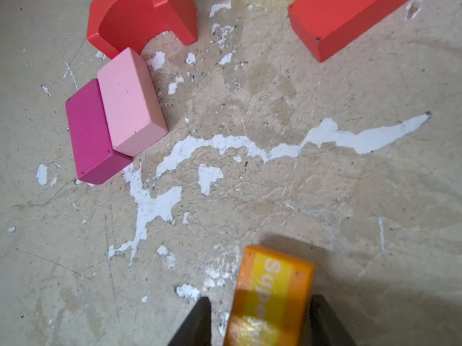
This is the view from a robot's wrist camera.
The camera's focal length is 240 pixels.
In photo terms, if a rope tied to the magenta brick located at (100,162) is pulled rightwards, does the magenta brick located at (100,162) move away from the centre or toward the centre? Answer: Toward the centre.
If the photo were cut vertically halfway between the orange block located at (276,276) and the magenta brick located at (100,162), would the orange block located at (276,276) be on the left or right piece? Answer: Right.
When painting this scene from back to front, would the magenta brick located at (100,162) be painted before the orange block located at (276,276)? Answer: Yes.
